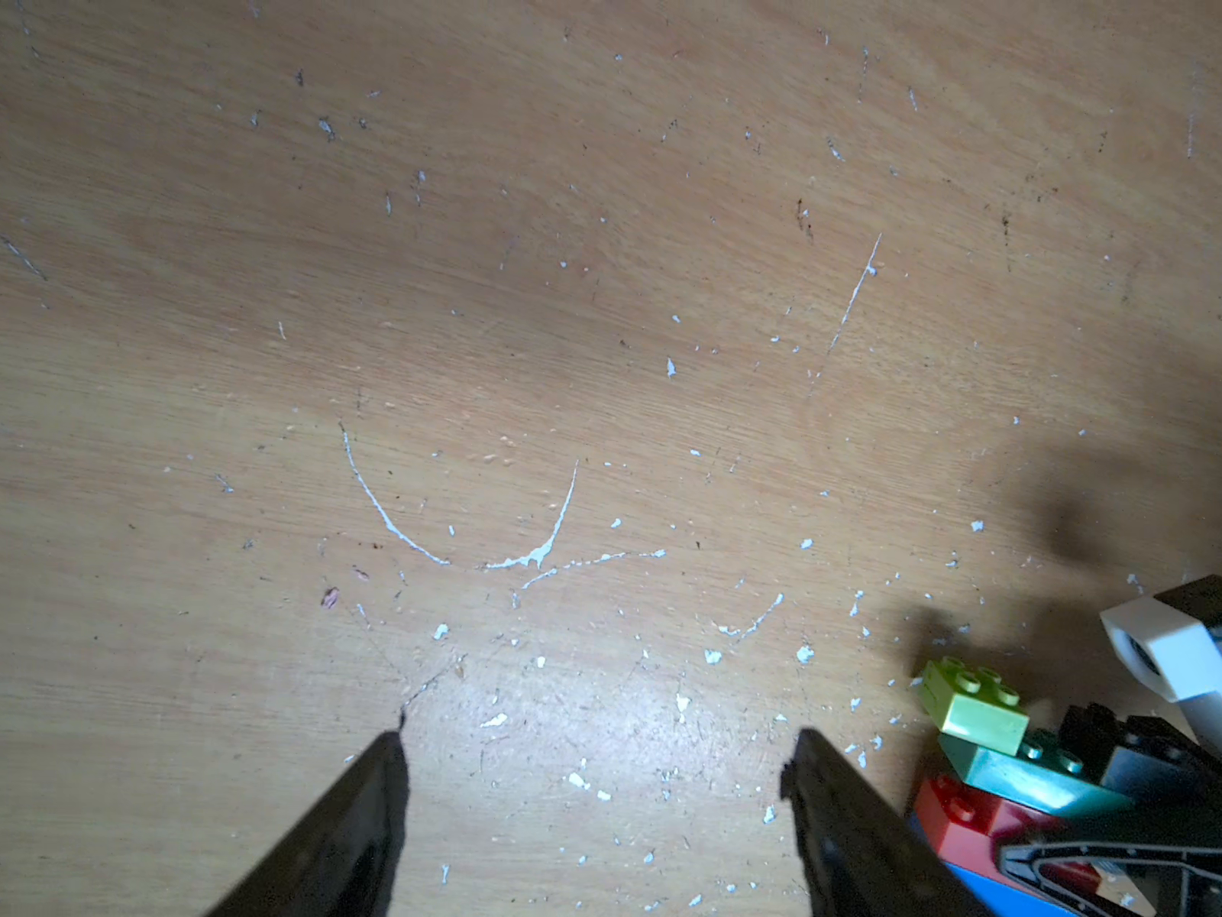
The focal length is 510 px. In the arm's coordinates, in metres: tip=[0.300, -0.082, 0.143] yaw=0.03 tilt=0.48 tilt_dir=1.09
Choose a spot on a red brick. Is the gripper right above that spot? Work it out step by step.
Red brick: at (986, 818)
Going straight down, the gripper lands at: (510, 570)
Offset right in the picture ~ 0.223 m
Offset up in the picture ~ -0.118 m
Picture right, in the arm's axes = (cos(yaw), sin(yaw)) = (cos(0.03), sin(0.03)) = (1.000, 0.030)
Picture up, in the arm's axes = (-sin(yaw), cos(yaw)) = (-0.030, 1.000)
Move = offset right * picture right + offset up * picture up = 0.223 * (1.000, 0.030) + (-0.118) * (-0.030, 1.000) = (0.227, -0.111) m
Goal = tip + move = (0.300, -0.082) + (0.227, -0.111) = (0.527, -0.193) m
Length of the move = sqrt(0.227**2 + (-0.111)**2) = 0.253 m
Lined up (within 0.02 m)? 0.253 >= 0.02, so no
